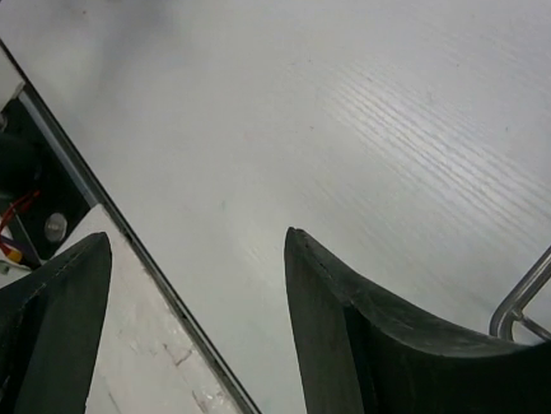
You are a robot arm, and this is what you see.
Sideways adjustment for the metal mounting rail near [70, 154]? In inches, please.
left 5.4 inches
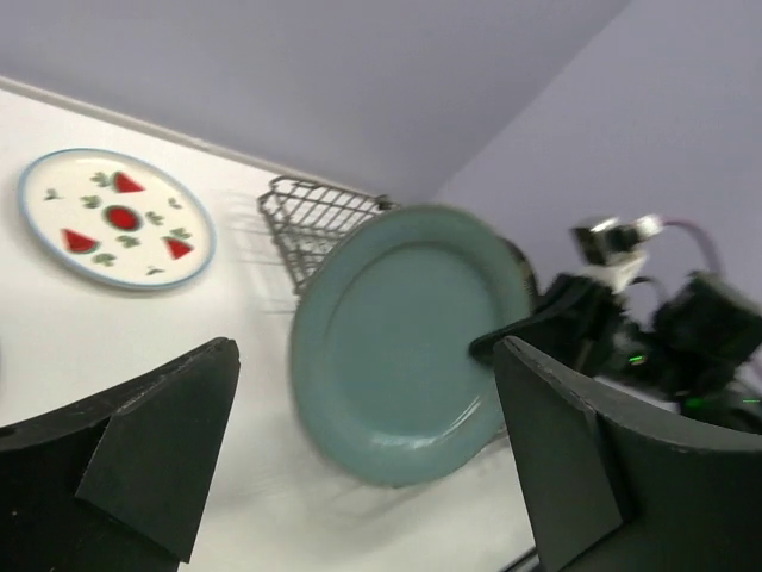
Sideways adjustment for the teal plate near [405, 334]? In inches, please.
right 0.9 inches
